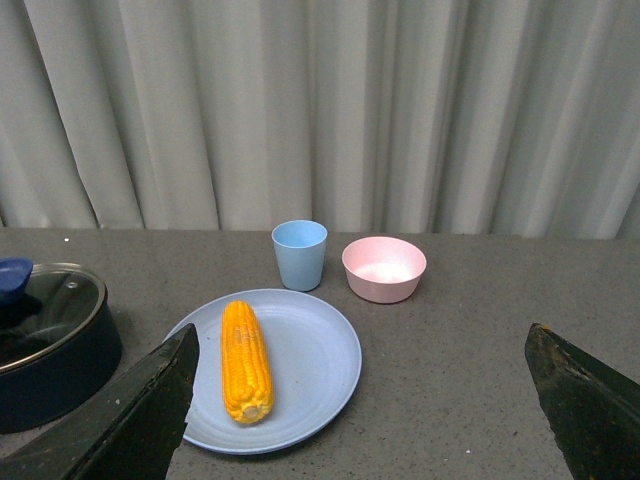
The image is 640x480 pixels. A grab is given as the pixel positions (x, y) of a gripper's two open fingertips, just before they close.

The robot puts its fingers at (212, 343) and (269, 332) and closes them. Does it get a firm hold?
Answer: Yes

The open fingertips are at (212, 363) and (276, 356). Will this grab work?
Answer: Yes

